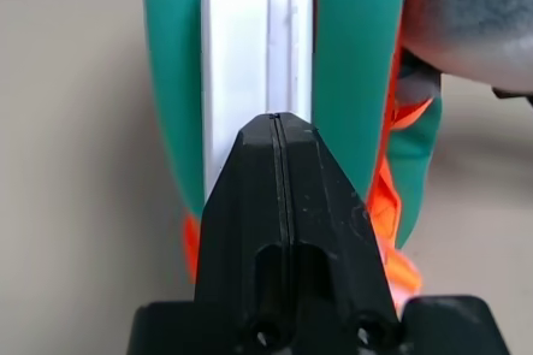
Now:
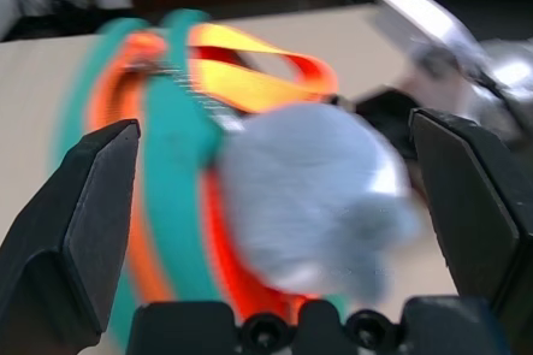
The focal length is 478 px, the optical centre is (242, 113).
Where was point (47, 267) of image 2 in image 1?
on the gripper
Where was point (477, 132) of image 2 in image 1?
on the gripper
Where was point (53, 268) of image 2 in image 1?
on the gripper
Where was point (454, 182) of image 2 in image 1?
on the gripper
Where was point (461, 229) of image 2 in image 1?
on the gripper
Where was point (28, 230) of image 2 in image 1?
on the gripper
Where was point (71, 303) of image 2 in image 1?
on the gripper
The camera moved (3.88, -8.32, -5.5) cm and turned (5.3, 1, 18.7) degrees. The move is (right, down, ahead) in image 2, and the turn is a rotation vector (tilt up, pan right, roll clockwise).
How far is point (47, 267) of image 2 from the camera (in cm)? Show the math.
Match in image 1: it moves with the camera, so can't triangulate
Estimated depth ~ 7.7 cm
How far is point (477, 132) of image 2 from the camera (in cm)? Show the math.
Match in image 1: it moves with the camera, so can't triangulate
Estimated depth ~ 10.0 cm
